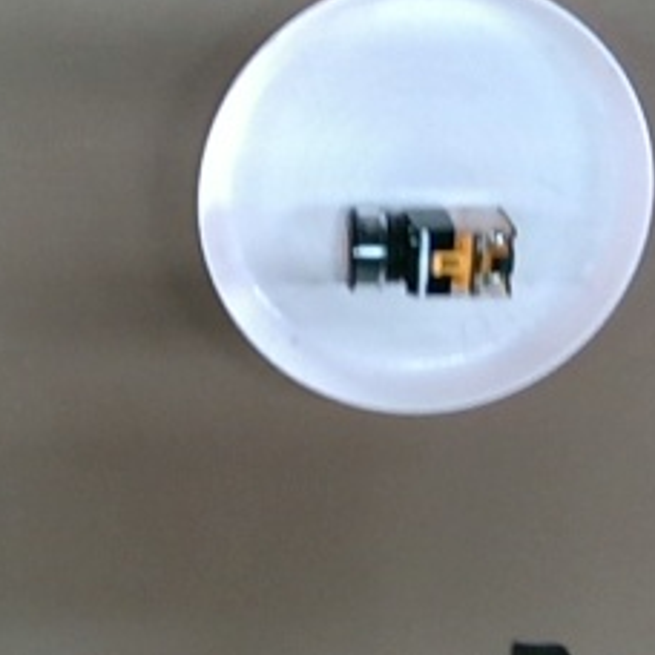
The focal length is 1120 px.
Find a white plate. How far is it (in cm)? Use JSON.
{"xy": [426, 87], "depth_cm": 44.7}
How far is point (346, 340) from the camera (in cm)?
48.3
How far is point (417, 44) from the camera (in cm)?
44.0
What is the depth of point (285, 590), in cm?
52.9
